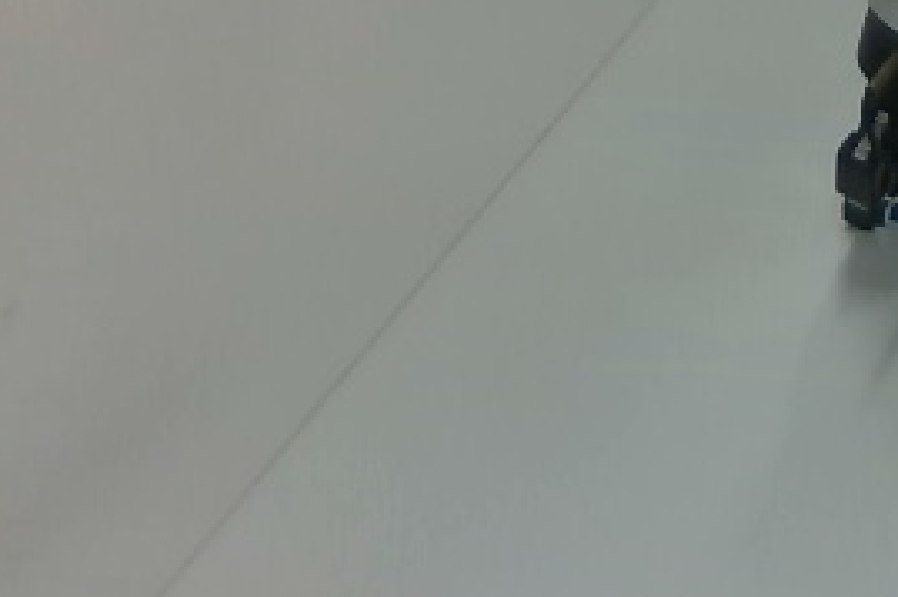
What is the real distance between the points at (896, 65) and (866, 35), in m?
0.03
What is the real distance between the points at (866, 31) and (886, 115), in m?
0.05
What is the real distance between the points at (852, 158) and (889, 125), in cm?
3.1
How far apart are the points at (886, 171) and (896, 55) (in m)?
0.10
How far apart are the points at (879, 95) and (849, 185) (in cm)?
7.2
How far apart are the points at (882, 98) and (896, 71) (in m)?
0.03
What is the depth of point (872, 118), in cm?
126.2
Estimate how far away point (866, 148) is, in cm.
125.4
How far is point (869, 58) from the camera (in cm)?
124.2
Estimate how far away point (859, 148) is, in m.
1.25
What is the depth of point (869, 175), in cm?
126.1
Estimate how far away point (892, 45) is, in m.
1.22
